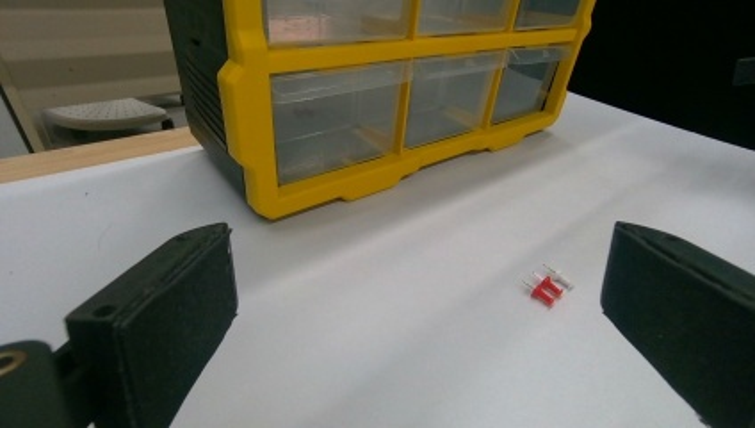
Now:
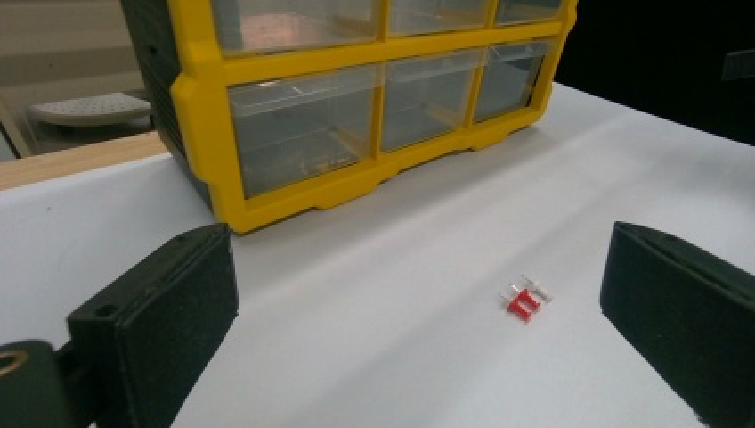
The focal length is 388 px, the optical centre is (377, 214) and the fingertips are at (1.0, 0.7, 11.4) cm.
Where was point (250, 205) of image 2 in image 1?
[281, 193]
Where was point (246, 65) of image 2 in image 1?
[288, 55]
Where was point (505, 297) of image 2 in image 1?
[528, 284]
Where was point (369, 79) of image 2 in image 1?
[397, 75]
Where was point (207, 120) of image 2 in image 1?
[250, 105]
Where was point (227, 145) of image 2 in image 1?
[265, 131]
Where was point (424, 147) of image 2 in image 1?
[444, 145]
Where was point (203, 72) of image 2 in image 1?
[250, 59]
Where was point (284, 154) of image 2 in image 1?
[312, 147]
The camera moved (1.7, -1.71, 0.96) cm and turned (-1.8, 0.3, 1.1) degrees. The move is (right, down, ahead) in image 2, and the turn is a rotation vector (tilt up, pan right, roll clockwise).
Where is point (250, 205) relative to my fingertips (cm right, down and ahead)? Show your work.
In image 1: (281, 193)
Lens distortion: small
Without the rotation = (281, 193) rotated by (1.8, -0.3, -1.1) degrees = (278, 183)
Shift in x = 278 - 250 = 28 px
Pixels from centre = 278 - 377 = -99 px
Depth = (focal length × move right - pixels from centre × move ahead) / shift = (388 × 1.7 - (-99) × 0.96) / 28 = (659.6 - (-95.04)) / 28 = 754.64 / 28 = 27.0 cm
Right of the camera = (x - centre x) × depth / focal length = (250 - 377) × 27.0 / 388 = -8.8 cm
Down from the camera = (y - centre y) × depth / focal length = (205 - 214) × 27.0 / 388 = -0.6 cm
From the fingertips = (right, down, depth) - fingertips = (-8.8, -0.6, 27.0) - (1.0, 0.7, 11.4) = (-9.8, -1.3, 15.6) cm
Would closing now pinch that exact spot? no
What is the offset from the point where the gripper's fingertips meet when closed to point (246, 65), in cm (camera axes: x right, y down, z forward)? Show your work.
In image 1: (288, 55)
Lens distortion: small
Without the rotation = (288, 55) rotated by (1.8, -0.3, -1.1) degrees = (281, 42)
Shift in x = 281 - 246 = 35 px
Pixels from centre = 281 - 377 = -96 px
Depth = (focal length × move right - pixels from centre × move ahead) / shift = (388 × 1.7 - (-96) × 0.96) / 35 = (659.6 - (-92.16)) / 35 = 751.76 / 35 = 21.5 cm
Right of the camera = (x - centre x) × depth / focal length = (246 - 377) × 21.5 / 388 = -7.3 cm
Down from the camera = (y - centre y) × depth / focal length = (65 - 214) × 21.5 / 388 = -8.3 cm
From the fingertips = (right, down, depth) - fingertips = (-7.3, -8.3, 21.5) - (1.0, 0.7, 11.4) = (-8.3, -9.0, 10.1) cm
Would closing now pinch that exact spot? no
